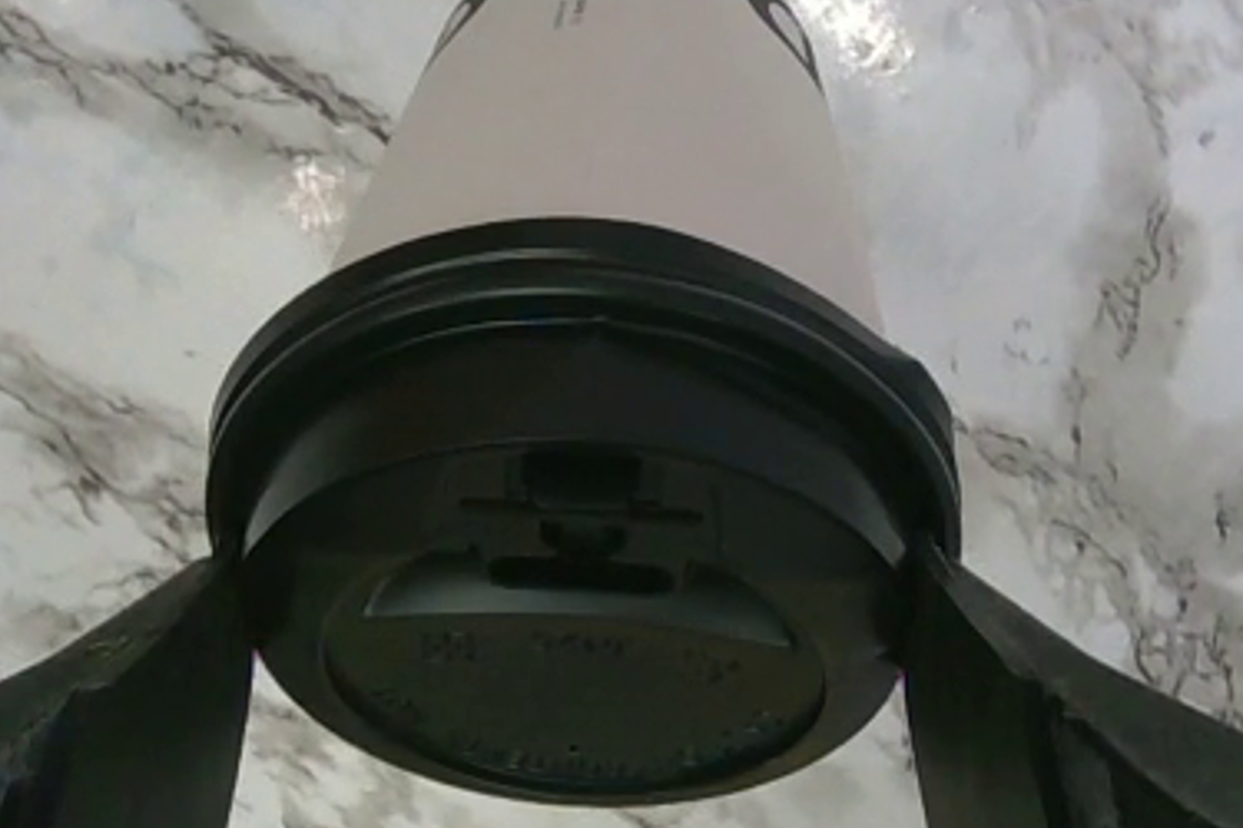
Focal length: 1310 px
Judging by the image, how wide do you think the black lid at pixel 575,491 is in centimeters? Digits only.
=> 8.0
